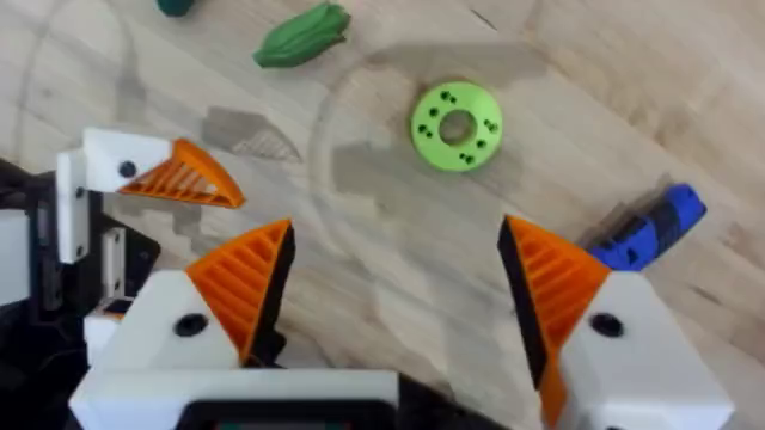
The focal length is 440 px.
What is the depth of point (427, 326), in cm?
51.6
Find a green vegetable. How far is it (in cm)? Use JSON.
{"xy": [306, 35], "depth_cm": 39.1}
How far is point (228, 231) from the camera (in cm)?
47.9
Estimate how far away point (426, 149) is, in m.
0.43
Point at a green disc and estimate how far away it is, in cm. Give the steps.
Location: (458, 155)
Endpoints: (411, 126), (501, 126)
Apparent span = 501 - 411 = 90 px
True span ≈ 8.8 cm
Distance = focal length × true span / apparent span = 440 × 8.8 / 90 = 43.0 cm
